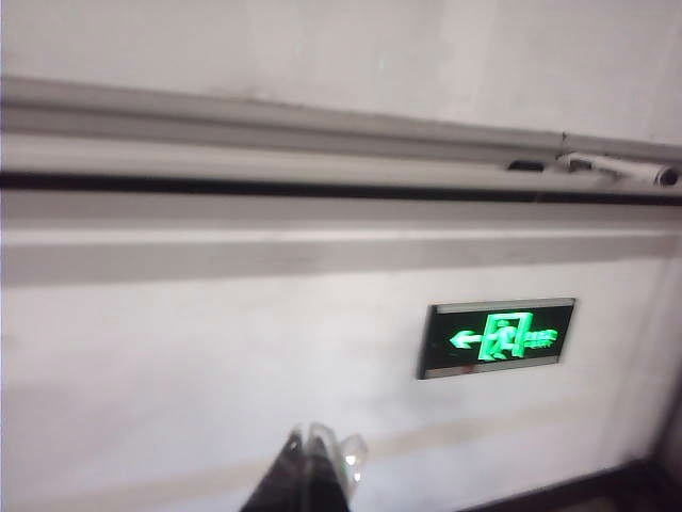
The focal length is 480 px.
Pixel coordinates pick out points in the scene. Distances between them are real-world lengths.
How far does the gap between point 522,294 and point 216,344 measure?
2.017ft

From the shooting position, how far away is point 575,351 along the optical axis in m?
1.132

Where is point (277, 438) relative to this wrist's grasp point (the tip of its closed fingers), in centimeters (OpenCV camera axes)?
(-12.2, 29.1, 78.4)

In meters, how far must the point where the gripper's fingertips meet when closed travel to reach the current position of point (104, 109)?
0.323

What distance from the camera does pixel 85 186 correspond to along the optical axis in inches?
13.52

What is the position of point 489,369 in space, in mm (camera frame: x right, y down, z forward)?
(298, 239, 1033)

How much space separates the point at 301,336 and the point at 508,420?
60.2 cm

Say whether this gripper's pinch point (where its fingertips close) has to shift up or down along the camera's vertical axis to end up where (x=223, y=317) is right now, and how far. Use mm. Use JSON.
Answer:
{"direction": "down", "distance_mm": 55}

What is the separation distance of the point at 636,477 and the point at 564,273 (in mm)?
786

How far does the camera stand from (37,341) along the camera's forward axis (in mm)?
654

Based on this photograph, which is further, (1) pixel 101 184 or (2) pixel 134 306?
(2) pixel 134 306

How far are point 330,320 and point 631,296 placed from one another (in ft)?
2.473

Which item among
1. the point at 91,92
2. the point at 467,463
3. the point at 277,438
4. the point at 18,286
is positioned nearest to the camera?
the point at 91,92

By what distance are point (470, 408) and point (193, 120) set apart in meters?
0.903

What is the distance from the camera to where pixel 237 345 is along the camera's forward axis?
0.777 meters

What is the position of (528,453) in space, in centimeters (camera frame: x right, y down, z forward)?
(44.3, 48.9, 121.1)

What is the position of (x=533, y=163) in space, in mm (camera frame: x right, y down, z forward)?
(173, -88, 458)

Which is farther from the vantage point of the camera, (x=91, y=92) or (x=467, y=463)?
(x=467, y=463)

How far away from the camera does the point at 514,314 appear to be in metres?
1.001

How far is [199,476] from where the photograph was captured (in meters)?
0.840

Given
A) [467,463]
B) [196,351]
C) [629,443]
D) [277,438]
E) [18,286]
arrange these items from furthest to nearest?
[629,443]
[467,463]
[277,438]
[196,351]
[18,286]

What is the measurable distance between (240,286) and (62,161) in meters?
0.422

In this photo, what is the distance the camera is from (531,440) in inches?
46.90

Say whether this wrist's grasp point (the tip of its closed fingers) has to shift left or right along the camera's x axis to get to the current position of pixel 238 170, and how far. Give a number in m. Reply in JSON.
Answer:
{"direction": "left", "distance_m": 0.076}

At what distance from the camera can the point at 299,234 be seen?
74.8cm

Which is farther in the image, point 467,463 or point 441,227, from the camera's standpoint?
point 467,463

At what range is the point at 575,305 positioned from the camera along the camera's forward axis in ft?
3.516
